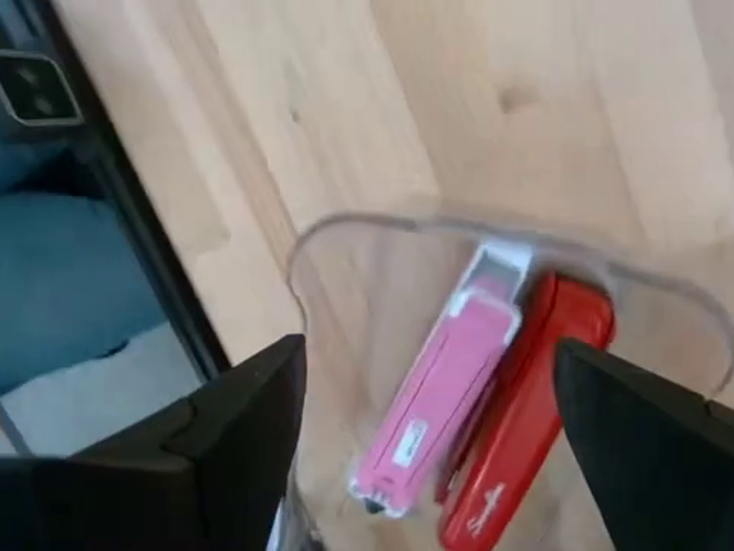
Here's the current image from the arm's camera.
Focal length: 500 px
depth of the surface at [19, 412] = 1556 millimeters
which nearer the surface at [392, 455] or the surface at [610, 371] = the surface at [610, 371]
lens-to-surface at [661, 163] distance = 243 millimeters
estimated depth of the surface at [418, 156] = 279 millimeters
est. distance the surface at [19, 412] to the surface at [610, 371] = 1886 millimeters
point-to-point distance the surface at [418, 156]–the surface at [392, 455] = 167 millimeters
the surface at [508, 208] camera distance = 272 millimeters
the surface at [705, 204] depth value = 243 millimeters
